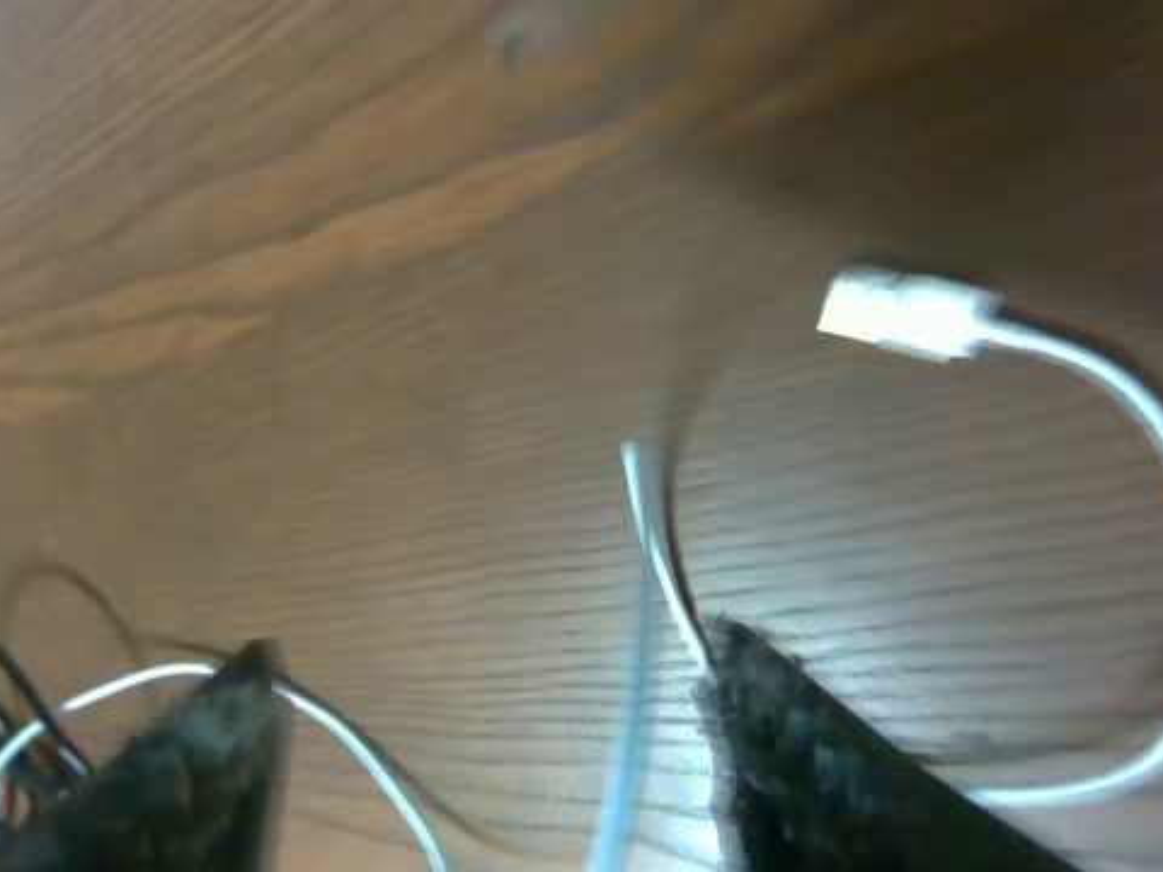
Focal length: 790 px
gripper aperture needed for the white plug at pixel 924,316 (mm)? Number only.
15
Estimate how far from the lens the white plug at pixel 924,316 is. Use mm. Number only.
159
